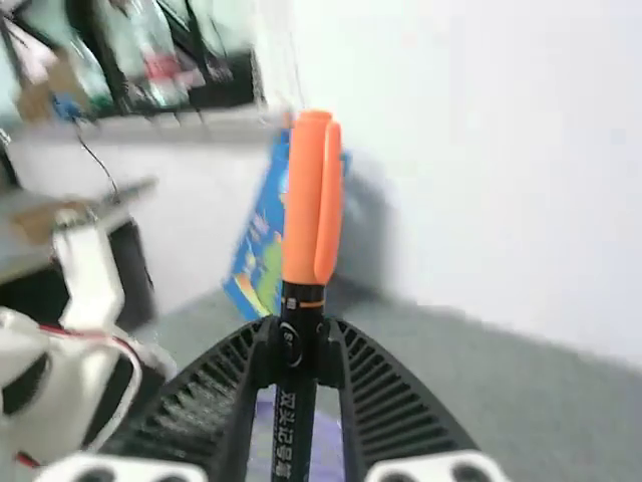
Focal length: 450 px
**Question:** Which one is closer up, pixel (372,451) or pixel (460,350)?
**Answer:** pixel (372,451)

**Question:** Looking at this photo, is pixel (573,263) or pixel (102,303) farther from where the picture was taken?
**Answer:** pixel (573,263)

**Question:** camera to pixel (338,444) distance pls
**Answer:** 43.1 centimeters

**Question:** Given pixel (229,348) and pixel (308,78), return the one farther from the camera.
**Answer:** pixel (308,78)

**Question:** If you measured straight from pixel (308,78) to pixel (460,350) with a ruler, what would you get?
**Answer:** 41.3 centimeters

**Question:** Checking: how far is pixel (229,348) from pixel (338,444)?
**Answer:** 36.4 centimeters

